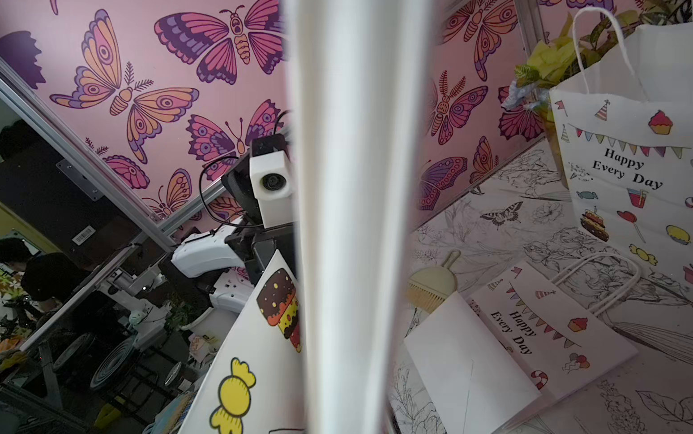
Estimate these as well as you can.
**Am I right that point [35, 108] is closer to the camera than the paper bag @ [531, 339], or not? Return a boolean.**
false

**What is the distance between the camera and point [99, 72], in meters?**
0.613 meters

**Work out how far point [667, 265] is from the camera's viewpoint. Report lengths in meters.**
0.441 meters

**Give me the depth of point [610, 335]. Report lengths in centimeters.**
43.1 centimeters

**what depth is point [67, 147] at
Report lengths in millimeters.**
627 millimeters

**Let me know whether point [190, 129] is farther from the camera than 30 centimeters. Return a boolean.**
true

